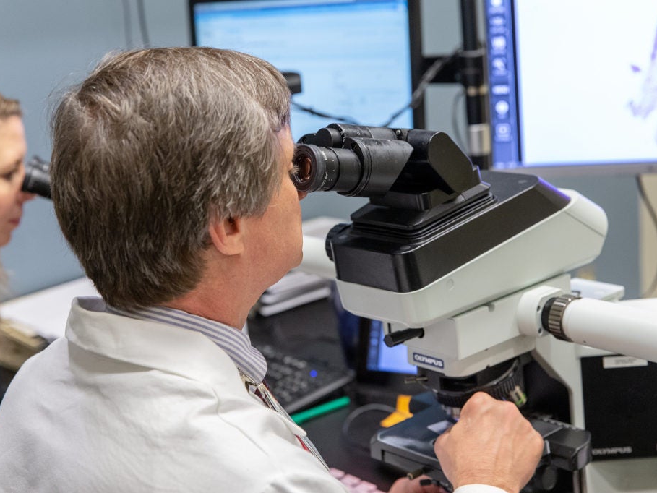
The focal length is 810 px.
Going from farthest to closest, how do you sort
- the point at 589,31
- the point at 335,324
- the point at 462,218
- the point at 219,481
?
the point at 335,324 → the point at 589,31 → the point at 462,218 → the point at 219,481

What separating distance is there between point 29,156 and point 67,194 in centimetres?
129

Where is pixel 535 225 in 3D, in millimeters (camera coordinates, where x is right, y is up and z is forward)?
(238, 25, 935)

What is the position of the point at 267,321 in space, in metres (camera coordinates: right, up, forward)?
(-0.14, -0.17, 1.87)

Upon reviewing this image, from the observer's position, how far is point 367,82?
173 cm

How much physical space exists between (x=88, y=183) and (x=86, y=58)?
1.39m

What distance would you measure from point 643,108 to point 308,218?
120cm

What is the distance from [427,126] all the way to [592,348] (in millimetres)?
1288

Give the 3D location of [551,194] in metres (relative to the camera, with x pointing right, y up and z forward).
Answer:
(0.26, 0.06, 0.96)

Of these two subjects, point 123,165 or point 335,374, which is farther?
point 335,374

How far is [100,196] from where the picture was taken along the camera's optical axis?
783mm

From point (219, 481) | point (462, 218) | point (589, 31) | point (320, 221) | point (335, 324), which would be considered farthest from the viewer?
point (320, 221)

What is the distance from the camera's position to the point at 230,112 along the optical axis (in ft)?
2.57

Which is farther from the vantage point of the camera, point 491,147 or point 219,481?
point 491,147

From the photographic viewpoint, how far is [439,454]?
3.07 feet

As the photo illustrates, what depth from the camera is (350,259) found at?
90cm

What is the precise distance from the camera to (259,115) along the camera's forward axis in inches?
31.8

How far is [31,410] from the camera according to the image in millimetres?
839

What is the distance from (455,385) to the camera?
97 cm

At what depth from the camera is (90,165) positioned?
2.55 feet

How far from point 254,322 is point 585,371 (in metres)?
1.00

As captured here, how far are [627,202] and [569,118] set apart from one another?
703 millimetres

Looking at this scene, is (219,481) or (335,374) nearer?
(219,481)
